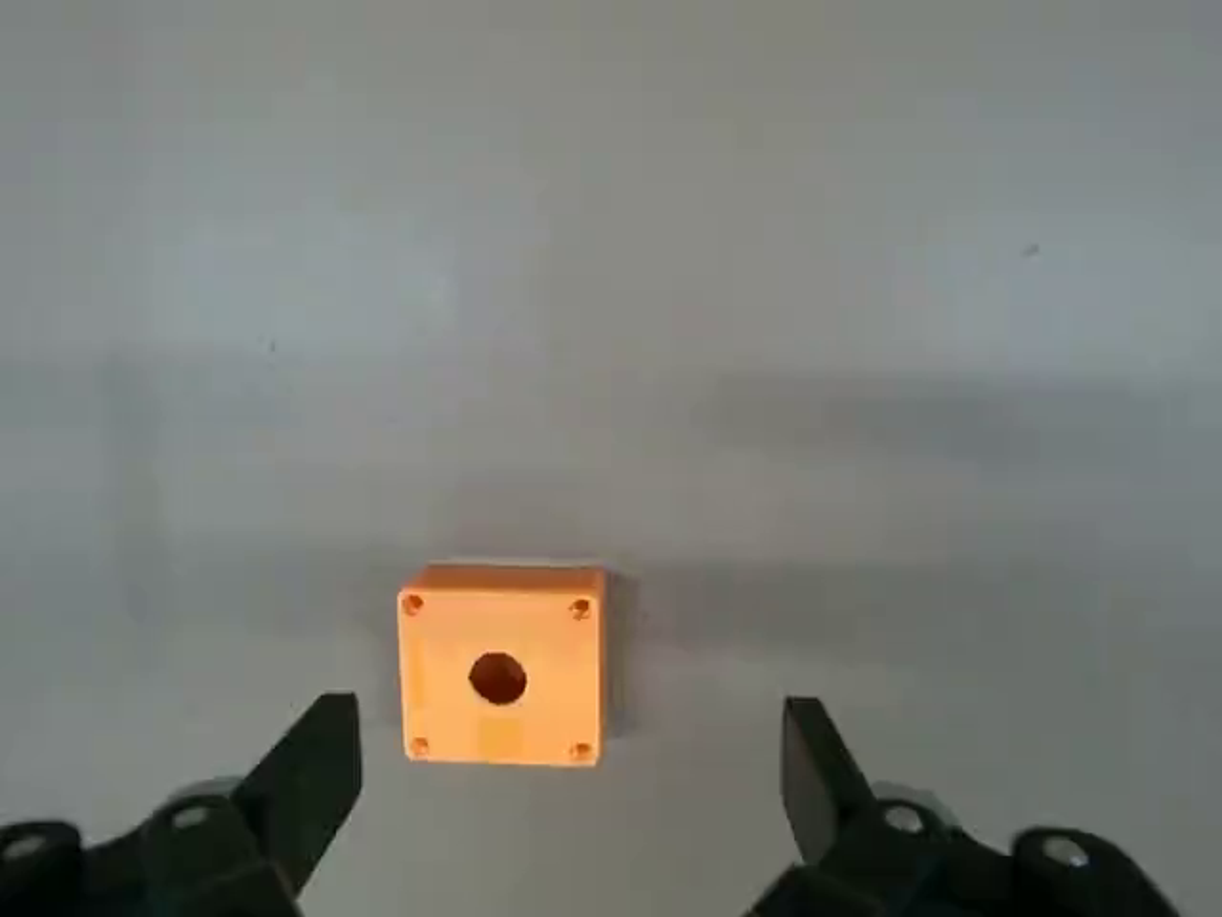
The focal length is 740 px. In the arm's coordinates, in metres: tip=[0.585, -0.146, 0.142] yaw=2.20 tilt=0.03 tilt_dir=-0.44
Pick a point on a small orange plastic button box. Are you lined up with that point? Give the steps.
Small orange plastic button box: pixel (499, 640)
Spot straight below the gripper: (609, 543)
Gap right in the image: about -0.040 m
Gap up in the image: about -0.029 m
Image right, in the arm's axes = (cos(yaw), sin(yaw)) = (cos(2.20), sin(2.20)) = (-0.589, 0.808)
Image up, in the arm's axes = (-sin(yaw), cos(yaw)) = (-0.808, -0.589)
Move = gap right * image right + gap up * image up = -0.040 * (-0.589, 0.808) + (-0.029) * (-0.808, -0.589) = (0.047, -0.015) m
Target = tip + move = (0.585, -0.146) + (0.047, -0.015) = (0.632, -0.161) m
Distance to move = sqrt(0.047^2 + (-0.015)^2) = 0.049 m
Lined up (within 0.02 m)? 0.049 >= 0.02, so no
